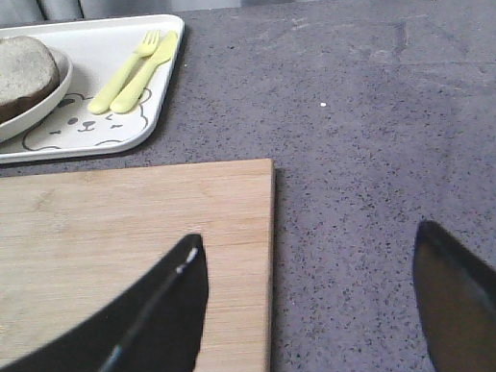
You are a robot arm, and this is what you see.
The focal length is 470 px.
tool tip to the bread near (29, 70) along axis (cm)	34.8
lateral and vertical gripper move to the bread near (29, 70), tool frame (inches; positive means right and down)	(-10.6, 1.3)
